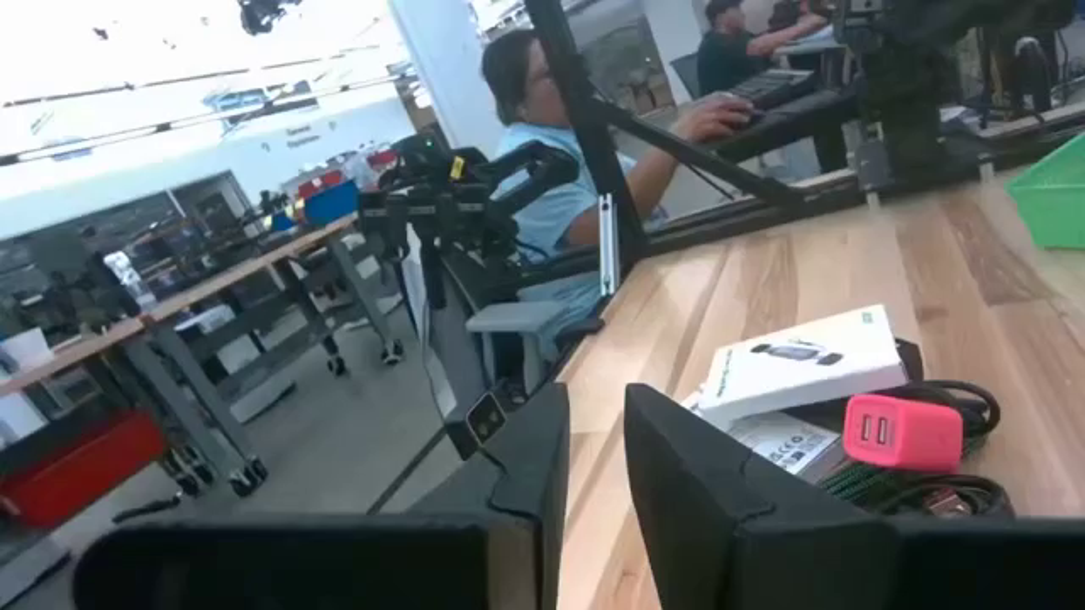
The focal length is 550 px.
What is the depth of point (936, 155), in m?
0.61
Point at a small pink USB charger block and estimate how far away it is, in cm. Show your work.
Pixel: (902, 432)
Endpoints: (898, 467), (909, 401)
Apparent size = sqrt((909 - 898)^2 + (467 - 401)^2) = 67 px
Real size ≈ 3.3 cm
Depth = focal length * real size / apparent size = 550 * 3.3 / 67 = 27.1 cm
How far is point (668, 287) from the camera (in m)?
0.67
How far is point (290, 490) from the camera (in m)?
2.43
